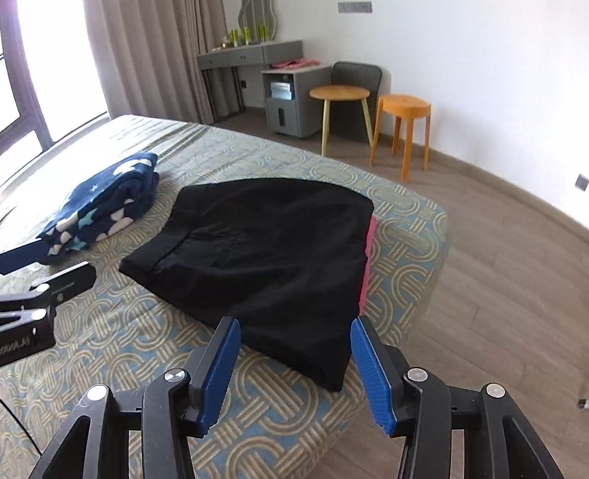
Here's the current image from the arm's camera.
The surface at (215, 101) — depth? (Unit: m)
2.481
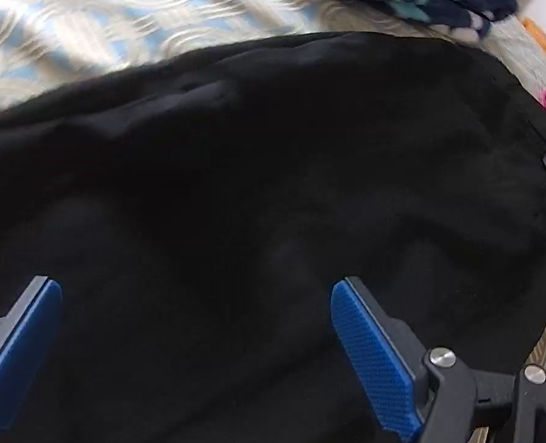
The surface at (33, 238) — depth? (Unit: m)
0.130
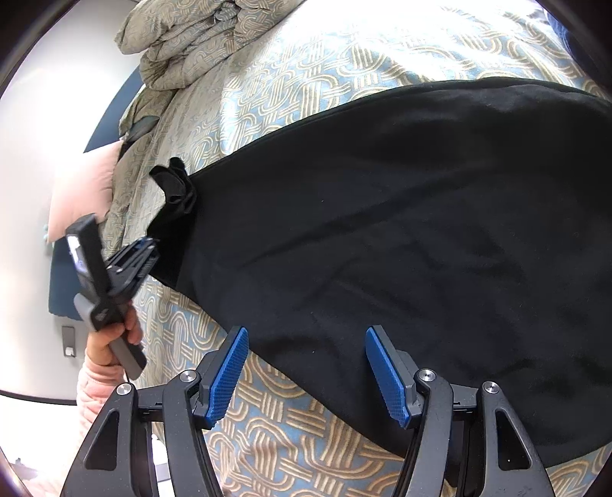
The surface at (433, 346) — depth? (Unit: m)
0.105
